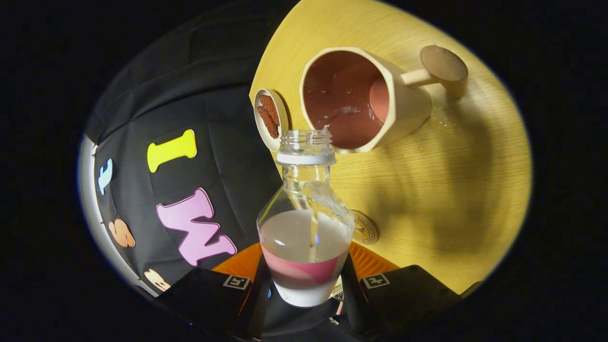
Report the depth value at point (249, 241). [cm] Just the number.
58

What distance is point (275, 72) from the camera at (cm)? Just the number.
32

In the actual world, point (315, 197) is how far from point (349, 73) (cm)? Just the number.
13

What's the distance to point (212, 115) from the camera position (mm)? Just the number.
623

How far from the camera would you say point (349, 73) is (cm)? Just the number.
11

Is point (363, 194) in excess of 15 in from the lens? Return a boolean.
False

